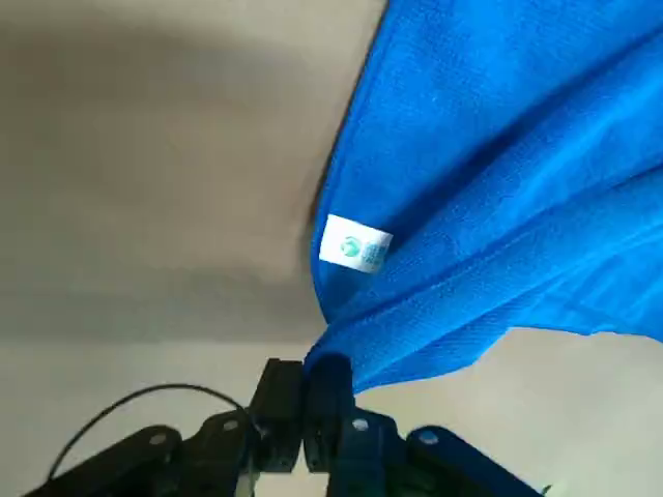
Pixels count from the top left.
(1) Tell me the distance between the camera and the blue towel @ 497,198. Tell me briefly.
Solution: 185 mm, roughly.
(2) Tell me the distance between the camera and the small white fabric tag @ 354,247. Tell me briefly.
Solution: 187 mm, roughly.
(3) Tell me the distance between the camera and pixel 397,211. Tell me briefly.
Solution: 185 mm, roughly.
(4) Tell me the distance between the camera and pixel 221,274. Tell me briefly.
Solution: 184 mm, roughly.
(5) Tell me the distance between the camera and pixel 210,478. Tell me briefly.
Solution: 79 mm, roughly.
(6) Tell me the distance between the camera and pixel 346,458. Tell me briefly.
Solution: 85 mm, roughly.
